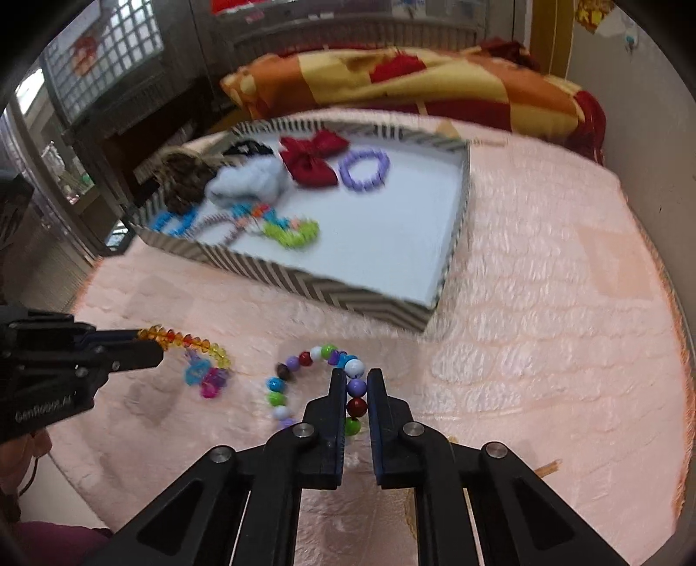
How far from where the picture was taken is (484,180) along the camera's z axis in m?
0.252

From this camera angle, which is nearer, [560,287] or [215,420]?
[215,420]

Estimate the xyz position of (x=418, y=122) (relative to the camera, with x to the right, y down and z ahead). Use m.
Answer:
(0.092, -0.252, 0.293)

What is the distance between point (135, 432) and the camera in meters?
0.143

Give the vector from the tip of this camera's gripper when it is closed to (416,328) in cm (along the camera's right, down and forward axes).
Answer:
(4.0, -2.4, 3.5)

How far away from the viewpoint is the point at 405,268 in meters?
0.194

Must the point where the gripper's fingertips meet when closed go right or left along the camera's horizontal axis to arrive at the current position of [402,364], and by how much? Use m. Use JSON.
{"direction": "right", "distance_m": 0.031}

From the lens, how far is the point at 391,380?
0.515ft

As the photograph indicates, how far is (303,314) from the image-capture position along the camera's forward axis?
183mm

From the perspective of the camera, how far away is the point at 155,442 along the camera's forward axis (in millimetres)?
139

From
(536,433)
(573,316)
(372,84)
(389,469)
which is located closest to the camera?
(389,469)

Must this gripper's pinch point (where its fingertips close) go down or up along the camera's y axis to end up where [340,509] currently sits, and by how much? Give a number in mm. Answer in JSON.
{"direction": "down", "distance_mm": 76}

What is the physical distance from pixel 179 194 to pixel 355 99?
27.5 cm

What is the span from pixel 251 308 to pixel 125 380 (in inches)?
5.45

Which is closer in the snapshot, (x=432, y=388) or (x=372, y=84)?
(x=432, y=388)

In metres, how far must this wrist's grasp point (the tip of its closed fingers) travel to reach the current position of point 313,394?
0.039

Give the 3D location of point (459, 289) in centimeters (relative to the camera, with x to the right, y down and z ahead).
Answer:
(7.9, -1.4, 18.4)

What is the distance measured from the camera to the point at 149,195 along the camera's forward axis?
0.970 ft

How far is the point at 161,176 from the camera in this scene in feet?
0.843

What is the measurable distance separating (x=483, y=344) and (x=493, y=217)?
0.445 feet

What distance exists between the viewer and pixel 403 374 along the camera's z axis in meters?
0.158

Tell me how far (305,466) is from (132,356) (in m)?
0.128

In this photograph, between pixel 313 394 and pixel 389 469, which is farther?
pixel 313 394

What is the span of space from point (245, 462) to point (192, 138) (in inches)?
30.87

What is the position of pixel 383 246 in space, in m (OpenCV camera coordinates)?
(0.026, -0.049, 0.206)

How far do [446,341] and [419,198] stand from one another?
14.2cm

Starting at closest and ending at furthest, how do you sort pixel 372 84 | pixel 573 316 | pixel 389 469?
pixel 389 469
pixel 573 316
pixel 372 84
